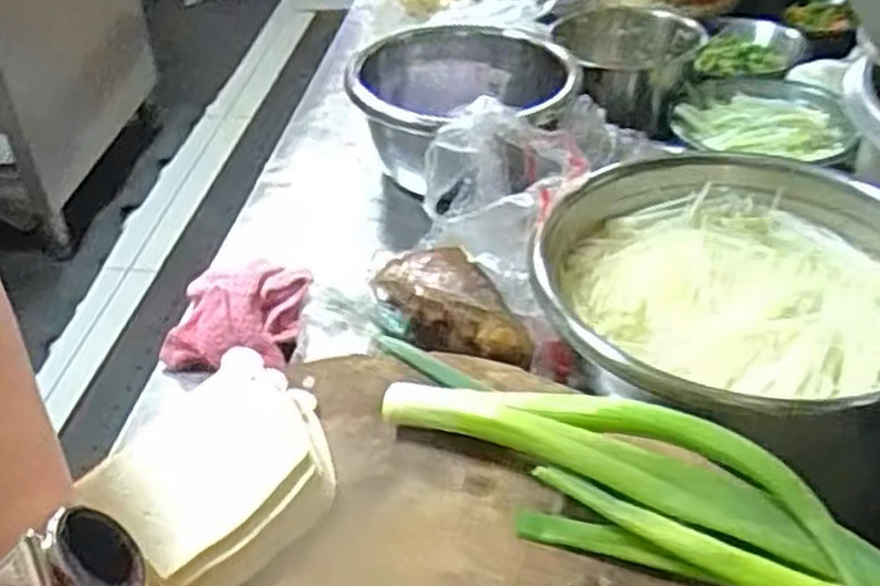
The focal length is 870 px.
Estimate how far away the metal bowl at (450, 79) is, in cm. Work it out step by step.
Edges: (377, 157), (567, 51)
Physical size ≈ 21.2 cm
Size in the image = sqrt((567 - 377)^2 + (157 - 51)^2) = 218 px
Depth = focal length * physical size / size in the image = 870 * 21.2 / 218 = 84.6 cm
